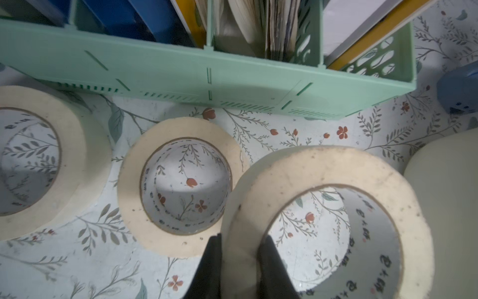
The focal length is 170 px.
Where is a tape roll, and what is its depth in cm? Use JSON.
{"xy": [65, 167], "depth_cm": 13.8}
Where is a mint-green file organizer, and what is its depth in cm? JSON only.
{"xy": [77, 60], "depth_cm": 12.0}
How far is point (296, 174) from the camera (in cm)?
8.1
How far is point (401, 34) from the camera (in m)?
0.141
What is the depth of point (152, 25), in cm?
12.3
